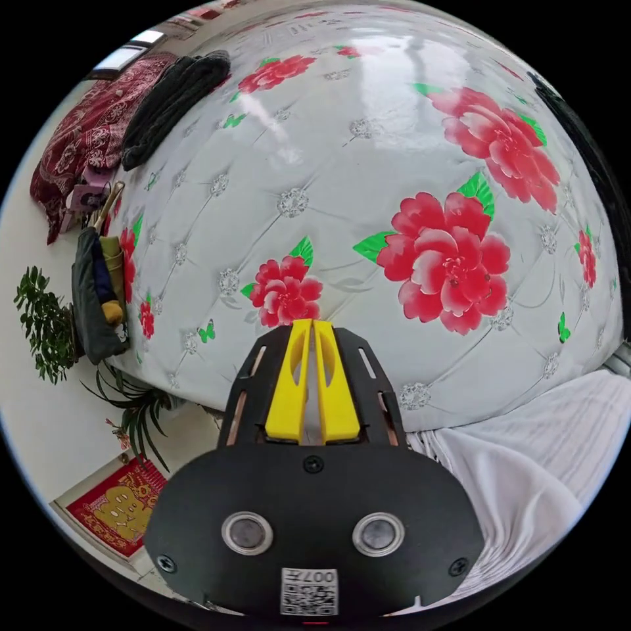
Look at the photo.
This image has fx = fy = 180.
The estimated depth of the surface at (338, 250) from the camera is 25.3 centimeters.
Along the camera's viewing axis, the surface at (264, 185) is 26.8 centimeters out.
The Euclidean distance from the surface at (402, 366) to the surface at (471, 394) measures 13.2 centimeters.
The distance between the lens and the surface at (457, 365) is 22.0 centimeters.
